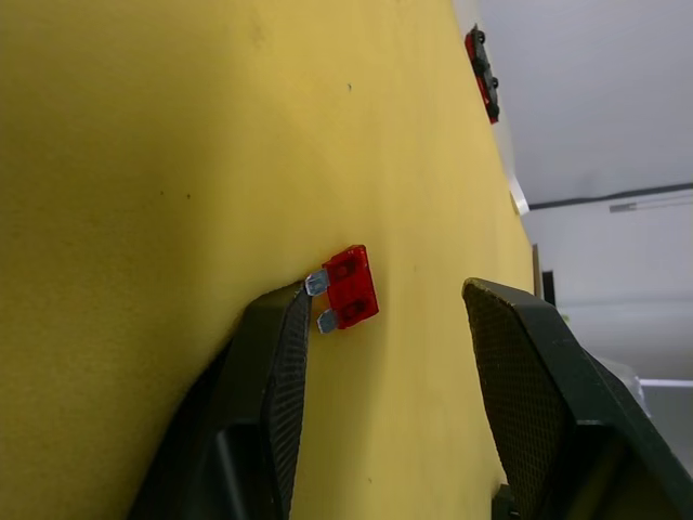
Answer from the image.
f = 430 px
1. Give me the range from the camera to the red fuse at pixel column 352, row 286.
9.8 cm
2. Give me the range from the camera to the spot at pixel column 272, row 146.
9.3 cm
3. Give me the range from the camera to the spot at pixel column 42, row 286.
5.3 cm
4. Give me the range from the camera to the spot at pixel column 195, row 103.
7.5 cm
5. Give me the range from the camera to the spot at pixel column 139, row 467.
6.0 cm
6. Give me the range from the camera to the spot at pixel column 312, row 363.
9.8 cm
